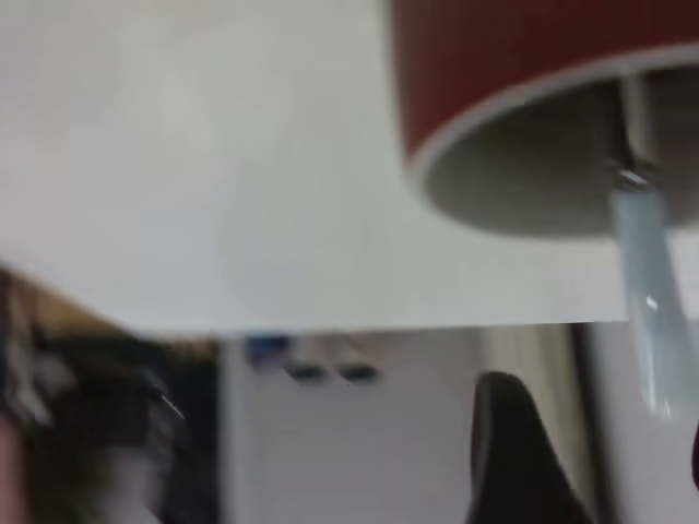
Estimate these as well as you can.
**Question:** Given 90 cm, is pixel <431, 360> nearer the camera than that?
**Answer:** No.

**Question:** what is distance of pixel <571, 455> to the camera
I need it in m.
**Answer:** Its depth is about 1.232 m.

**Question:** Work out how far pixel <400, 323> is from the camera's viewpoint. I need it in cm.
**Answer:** 71.9 cm, roughly.

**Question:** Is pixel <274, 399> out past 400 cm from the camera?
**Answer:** No.

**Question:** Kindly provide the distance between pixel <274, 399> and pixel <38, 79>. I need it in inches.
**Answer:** Around 60.1 in, point to point.

